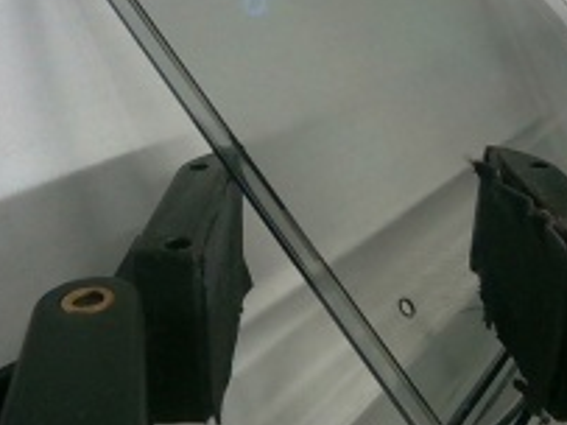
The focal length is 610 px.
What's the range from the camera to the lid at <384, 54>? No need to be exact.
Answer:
I'd estimate 7 inches.
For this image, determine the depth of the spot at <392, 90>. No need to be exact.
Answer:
7 inches from the camera.
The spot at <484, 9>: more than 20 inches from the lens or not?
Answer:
No
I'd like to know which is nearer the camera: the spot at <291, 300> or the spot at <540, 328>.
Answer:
The spot at <540, 328> is the nearer one.
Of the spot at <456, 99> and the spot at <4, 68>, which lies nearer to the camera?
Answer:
The spot at <4, 68>, by the look of it.
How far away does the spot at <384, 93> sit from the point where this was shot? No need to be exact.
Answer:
Its depth is about 6 inches.
